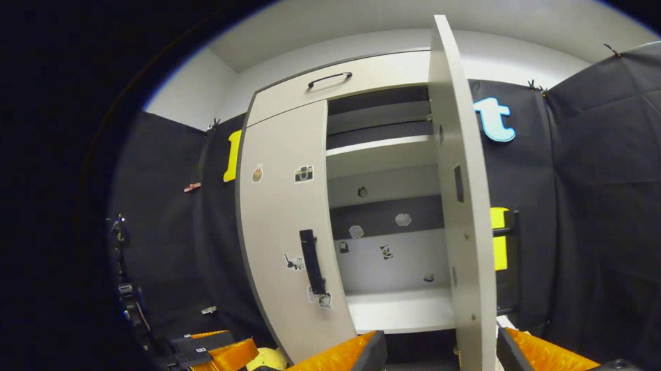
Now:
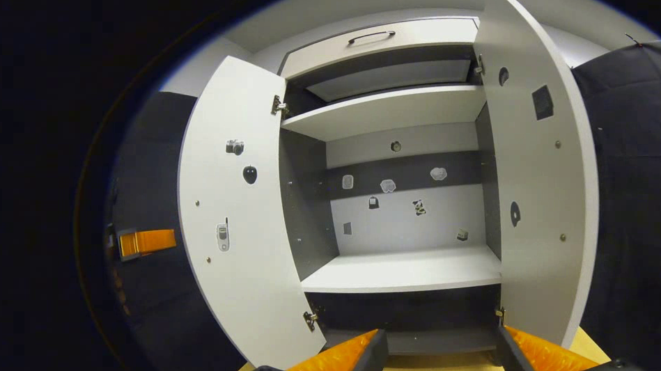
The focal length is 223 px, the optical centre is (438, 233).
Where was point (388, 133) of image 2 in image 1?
[355, 179]
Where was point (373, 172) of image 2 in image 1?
[344, 218]
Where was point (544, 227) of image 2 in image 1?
[467, 300]
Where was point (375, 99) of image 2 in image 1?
[334, 155]
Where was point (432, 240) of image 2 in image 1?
[400, 283]
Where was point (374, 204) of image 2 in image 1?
[344, 248]
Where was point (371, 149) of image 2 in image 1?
[340, 195]
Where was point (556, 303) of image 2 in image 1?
[476, 363]
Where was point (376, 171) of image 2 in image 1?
[346, 217]
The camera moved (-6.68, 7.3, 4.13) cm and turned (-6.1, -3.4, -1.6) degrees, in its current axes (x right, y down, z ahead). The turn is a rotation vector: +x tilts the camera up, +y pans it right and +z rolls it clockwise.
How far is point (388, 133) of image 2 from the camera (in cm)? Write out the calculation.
Match in image 1: (355, 179)
Lens distortion: too large to triangulate
Estimated depth ≈ 60.9 cm
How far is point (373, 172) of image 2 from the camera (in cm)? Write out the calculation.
Match in image 1: (344, 218)
Lens distortion: too large to triangulate
Estimated depth ≈ 63.7 cm
